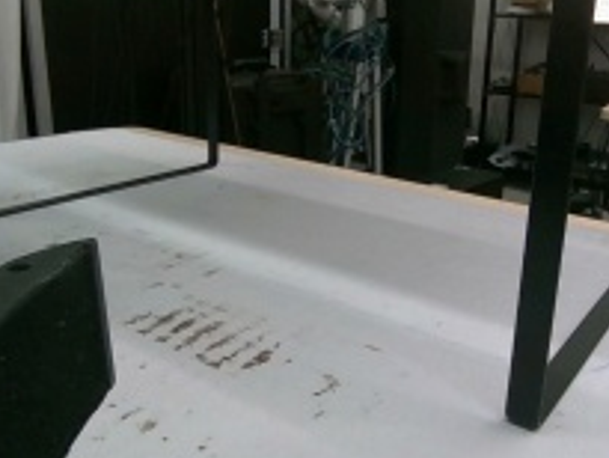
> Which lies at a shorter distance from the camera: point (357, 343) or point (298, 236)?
point (357, 343)
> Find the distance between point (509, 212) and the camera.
around 43.9 cm
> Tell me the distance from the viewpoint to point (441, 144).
around 202.7 cm
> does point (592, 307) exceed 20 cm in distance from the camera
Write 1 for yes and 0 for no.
1
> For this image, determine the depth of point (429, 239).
around 39.2 cm
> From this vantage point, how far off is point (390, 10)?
around 195.5 cm
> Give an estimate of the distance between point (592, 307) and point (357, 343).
around 12.0 cm
